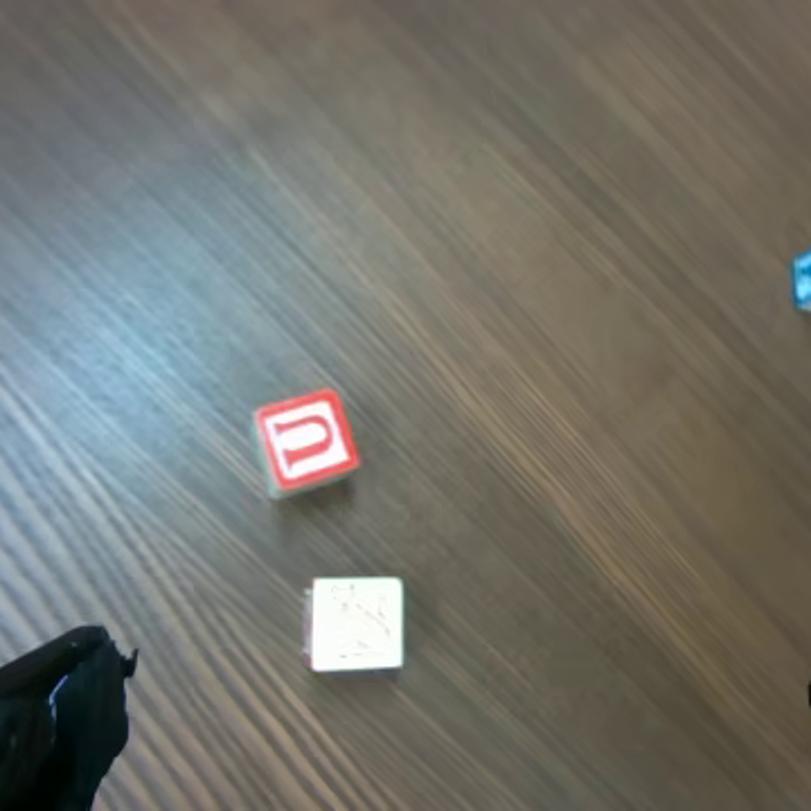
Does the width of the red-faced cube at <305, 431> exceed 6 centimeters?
no
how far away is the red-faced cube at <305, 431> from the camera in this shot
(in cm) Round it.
26 centimeters
